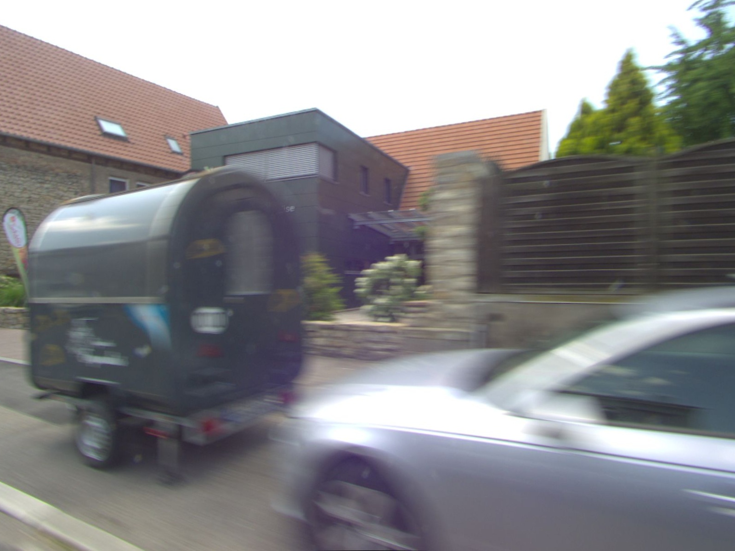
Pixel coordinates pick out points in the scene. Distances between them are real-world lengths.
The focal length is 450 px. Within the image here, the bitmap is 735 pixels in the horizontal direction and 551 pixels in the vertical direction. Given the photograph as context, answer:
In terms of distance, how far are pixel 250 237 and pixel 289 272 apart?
579 mm

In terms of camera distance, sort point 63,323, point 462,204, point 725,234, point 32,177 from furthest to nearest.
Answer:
1. point 32,177
2. point 462,204
3. point 725,234
4. point 63,323

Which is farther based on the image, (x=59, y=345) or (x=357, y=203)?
(x=357, y=203)

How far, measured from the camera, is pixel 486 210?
697cm

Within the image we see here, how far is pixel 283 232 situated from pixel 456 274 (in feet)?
10.5

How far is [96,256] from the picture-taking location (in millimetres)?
3631

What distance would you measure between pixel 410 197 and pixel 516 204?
1839 centimetres

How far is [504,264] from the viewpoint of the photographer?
6415 mm

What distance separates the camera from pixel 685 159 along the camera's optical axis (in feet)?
18.0

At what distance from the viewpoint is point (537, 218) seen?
6.21 metres

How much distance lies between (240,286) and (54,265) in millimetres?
1700

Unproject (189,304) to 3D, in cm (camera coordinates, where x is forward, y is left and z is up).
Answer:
(330, 130, -20)

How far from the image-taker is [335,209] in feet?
58.5

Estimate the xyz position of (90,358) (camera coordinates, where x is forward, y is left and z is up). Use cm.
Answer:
(373, 229, -66)

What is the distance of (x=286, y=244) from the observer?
14.0 ft

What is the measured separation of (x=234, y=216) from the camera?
146 inches

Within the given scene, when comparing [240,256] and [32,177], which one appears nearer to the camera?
[240,256]

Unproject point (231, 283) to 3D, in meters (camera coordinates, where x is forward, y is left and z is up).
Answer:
(3.67, 1.11, -0.06)

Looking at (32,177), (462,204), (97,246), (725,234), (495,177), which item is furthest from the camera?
(32,177)

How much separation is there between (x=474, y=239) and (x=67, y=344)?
16.7ft

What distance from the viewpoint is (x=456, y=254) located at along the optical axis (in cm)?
666

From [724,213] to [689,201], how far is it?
15.1 inches
